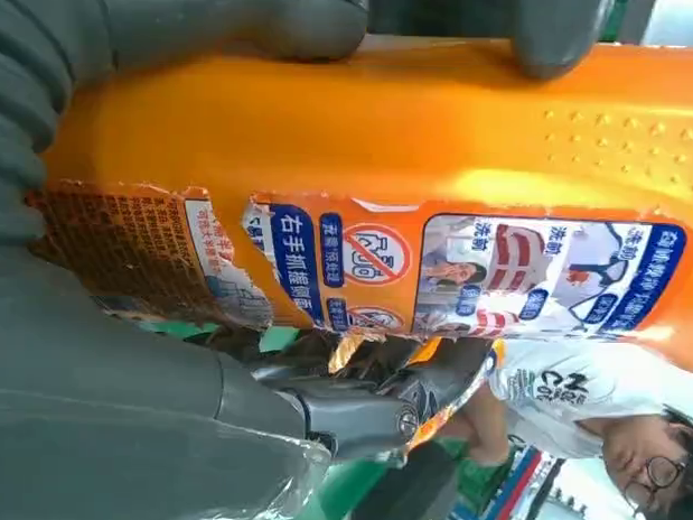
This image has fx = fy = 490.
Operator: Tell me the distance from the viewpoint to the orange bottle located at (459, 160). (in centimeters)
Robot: 8.3
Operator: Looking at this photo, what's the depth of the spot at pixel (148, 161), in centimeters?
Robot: 9.4
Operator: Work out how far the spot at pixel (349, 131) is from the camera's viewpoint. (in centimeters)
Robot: 8.6
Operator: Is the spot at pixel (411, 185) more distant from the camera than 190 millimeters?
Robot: No
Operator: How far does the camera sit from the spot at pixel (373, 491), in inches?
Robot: 32.3
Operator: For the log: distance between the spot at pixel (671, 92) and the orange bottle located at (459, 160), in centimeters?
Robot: 3.8
